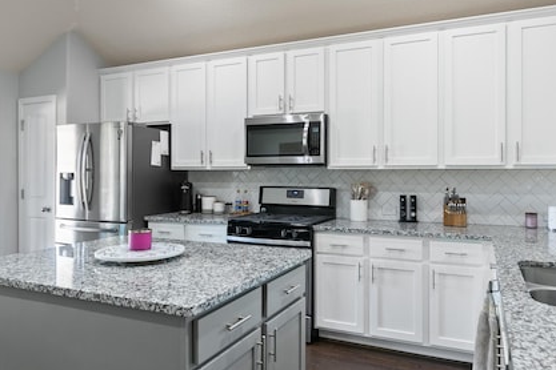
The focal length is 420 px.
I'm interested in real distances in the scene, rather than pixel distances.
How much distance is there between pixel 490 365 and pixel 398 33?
2.47 m

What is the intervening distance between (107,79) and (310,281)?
3.25m

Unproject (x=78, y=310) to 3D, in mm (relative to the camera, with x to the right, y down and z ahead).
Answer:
(-726, 457, 1590)

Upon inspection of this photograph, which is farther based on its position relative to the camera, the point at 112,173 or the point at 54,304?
the point at 112,173

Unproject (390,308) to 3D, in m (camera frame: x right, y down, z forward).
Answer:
(0.84, 0.92, 3.13)

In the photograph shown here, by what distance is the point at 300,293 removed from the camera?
7.00 ft

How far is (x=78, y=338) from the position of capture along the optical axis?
1.59 metres

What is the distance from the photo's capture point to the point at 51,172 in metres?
4.61

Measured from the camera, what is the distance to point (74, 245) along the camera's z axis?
2364 mm

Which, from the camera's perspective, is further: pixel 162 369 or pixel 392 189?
pixel 392 189

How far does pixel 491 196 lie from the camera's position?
11.0ft

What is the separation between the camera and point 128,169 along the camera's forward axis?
3982 mm

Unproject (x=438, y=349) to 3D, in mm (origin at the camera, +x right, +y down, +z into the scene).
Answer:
(1163, 1187, 3036)

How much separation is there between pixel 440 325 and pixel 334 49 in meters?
2.34

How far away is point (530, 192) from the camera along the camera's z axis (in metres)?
3.24

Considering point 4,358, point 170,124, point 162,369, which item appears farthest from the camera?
point 170,124

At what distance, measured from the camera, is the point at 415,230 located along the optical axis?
309cm

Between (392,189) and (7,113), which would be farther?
(7,113)

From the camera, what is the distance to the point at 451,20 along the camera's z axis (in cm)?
314

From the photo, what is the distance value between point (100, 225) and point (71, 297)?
2.68 metres

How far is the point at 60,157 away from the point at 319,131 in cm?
264

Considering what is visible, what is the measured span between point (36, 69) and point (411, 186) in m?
4.17

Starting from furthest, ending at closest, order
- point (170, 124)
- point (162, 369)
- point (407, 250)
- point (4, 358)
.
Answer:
point (170, 124), point (407, 250), point (4, 358), point (162, 369)
